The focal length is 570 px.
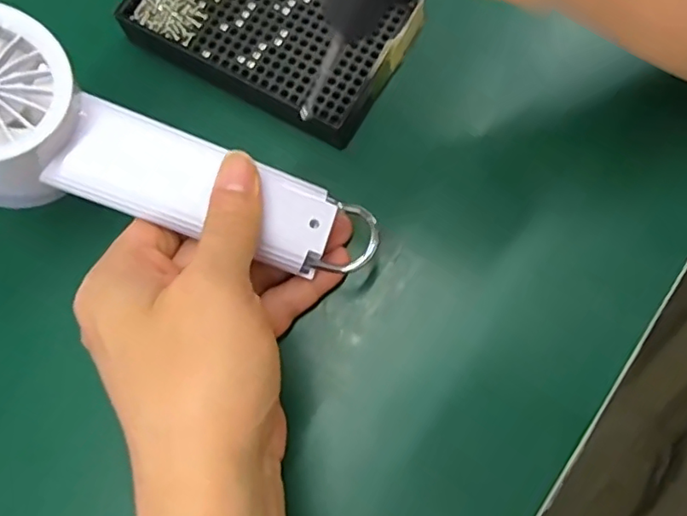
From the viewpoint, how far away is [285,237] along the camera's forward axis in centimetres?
24.9

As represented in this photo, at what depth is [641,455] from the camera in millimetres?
397

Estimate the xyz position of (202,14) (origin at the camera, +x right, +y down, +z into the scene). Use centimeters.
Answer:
(-7.4, -12.9, 31.1)

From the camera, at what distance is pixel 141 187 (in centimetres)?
24.1

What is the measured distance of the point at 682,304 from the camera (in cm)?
42.1

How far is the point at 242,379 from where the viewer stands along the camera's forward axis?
0.199 metres

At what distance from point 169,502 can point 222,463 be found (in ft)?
0.069

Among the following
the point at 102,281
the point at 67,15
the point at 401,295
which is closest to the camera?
the point at 102,281

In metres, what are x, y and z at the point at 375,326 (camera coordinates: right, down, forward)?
(0.016, 0.034, 0.281)

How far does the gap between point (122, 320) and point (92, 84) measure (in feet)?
0.738

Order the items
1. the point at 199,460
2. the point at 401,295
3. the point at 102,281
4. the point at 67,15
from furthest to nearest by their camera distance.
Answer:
the point at 67,15, the point at 401,295, the point at 102,281, the point at 199,460

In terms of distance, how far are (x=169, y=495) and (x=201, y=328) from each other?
55 millimetres

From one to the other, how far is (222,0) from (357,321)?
0.187m

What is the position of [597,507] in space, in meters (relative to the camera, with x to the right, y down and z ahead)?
(0.178, 0.175, 0.391)

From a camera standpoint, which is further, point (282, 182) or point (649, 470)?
point (649, 470)

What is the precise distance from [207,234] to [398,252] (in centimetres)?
10.7

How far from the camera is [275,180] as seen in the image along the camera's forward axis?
0.827 feet

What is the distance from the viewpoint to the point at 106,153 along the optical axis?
0.239m

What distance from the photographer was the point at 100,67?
0.371m

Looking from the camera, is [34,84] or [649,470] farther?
[649,470]

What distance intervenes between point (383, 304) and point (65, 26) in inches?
10.21

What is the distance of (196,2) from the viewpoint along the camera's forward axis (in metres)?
0.312

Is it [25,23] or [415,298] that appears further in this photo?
[415,298]
